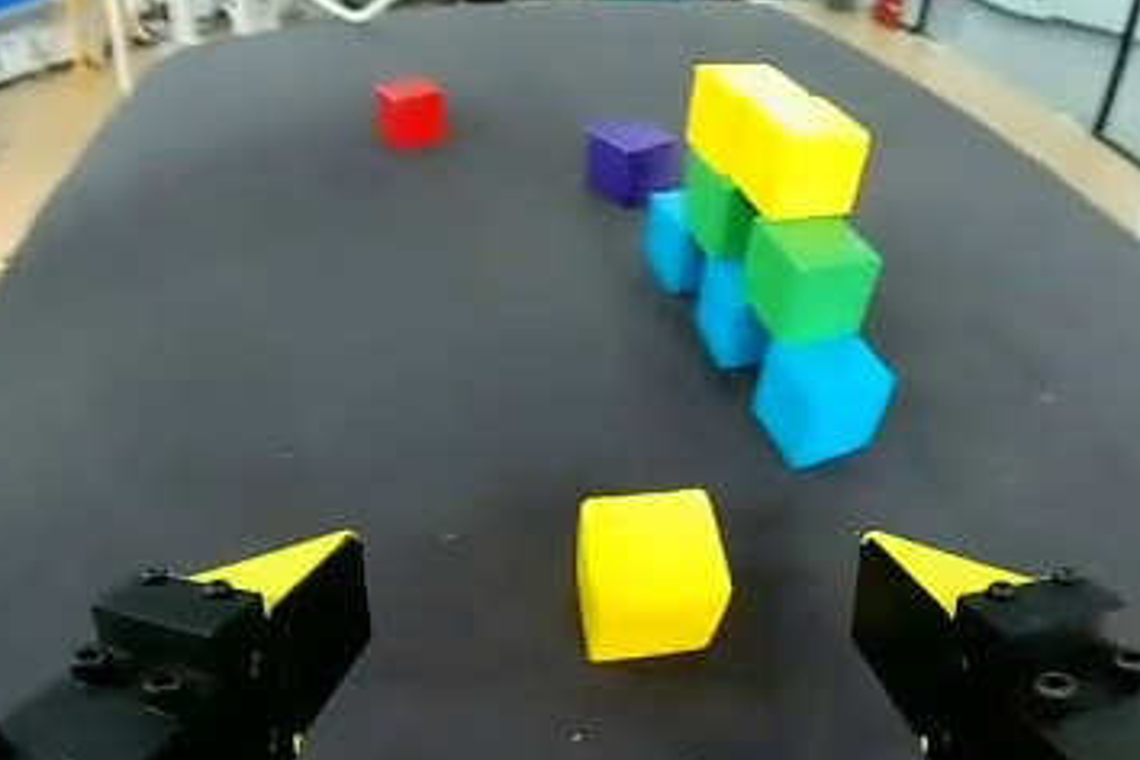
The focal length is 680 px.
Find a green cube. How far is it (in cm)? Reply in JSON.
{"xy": [813, 272], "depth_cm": 18.8}
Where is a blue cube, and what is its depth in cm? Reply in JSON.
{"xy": [826, 391], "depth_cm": 19.2}
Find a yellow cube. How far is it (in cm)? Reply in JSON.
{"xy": [655, 571], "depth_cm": 13.8}
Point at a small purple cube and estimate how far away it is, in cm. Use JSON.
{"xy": [632, 159], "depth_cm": 31.0}
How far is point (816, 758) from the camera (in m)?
0.130
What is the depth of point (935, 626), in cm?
7.4
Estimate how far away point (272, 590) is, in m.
0.075
